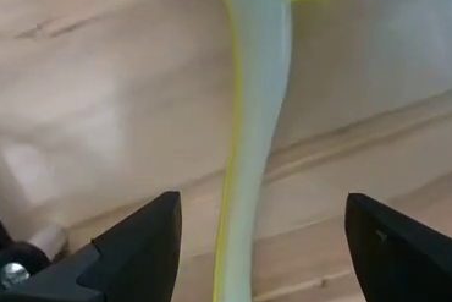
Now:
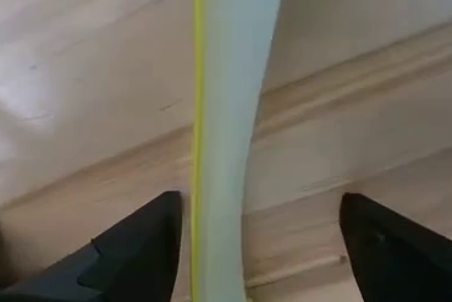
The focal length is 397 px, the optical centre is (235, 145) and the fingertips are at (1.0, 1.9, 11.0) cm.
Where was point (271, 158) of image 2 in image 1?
[274, 198]
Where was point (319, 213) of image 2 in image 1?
[304, 243]
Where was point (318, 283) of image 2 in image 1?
out of view
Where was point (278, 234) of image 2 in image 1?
[275, 259]
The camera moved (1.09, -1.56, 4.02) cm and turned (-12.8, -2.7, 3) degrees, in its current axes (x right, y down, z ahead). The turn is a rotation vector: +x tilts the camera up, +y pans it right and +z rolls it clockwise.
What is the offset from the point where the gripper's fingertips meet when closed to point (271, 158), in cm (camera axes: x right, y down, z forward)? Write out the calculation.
In image 1: (274, 198)
Lens distortion: small
Corrected for the turn = (274, 198) rotated by (12.8, 2.7, -3) degrees = (293, 106)
Parallax in y = 106 - 158 = -52 px
Pixels from centre = 106 - 145 = -39 px
Depth = (focal length · move down - pixels from centre · move ahead) / parallax = (397 · (-1.56) - (-39) · 4.02) / (-52) = (-619.32 - (-156.78)) / (-52) = -462.54 / (-52) = 8.9 cm
Right of the camera = (x - centre x) · depth / focal length = (271 - 235) · 8.9 / 397 = 0.8 cm
Down from the camera = (y - centre y) · depth / focal length = (158 - 145) · 8.9 / 397 = 0.3 cm
From the fingertips = (right, down, depth) - fingertips = (0.8, 0.3, 8.9) - (1.0, 1.9, 11.0) = (-0.2, -1.6, -2.1) cm
Between the fingers? no
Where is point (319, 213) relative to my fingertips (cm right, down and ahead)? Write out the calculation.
In image 1: (304, 243)
Lens distortion: small
Corrected for the turn = (304, 243) rotated by (12.8, 2.7, -3) degrees = (324, 149)
Parallax in y = 149 - 213 = -64 px
Pixels from centre = 149 - 145 = 4 px
Depth = (focal length · move down - pixels from centre · move ahead) / parallax = (397 · (-1.56) - 4 · 4.02) / (-64) = (-619.32 - 16.08) / (-64) = -635.4 / (-64) = 9.9 cm
Right of the camera = (x - centre x) · depth / focal length = (319 - 235) · 9.9 / 397 = 2.1 cm
Down from the camera = (y - centre y) · depth / focal length = (213 - 145) · 9.9 / 397 = 1.7 cm
From the fingertips = (right, down, depth) - fingertips = (2.1, 1.7, 9.9) - (1.0, 1.9, 11.0) = (1.1, -0.2, -1.1) cm
Between the fingers? yes
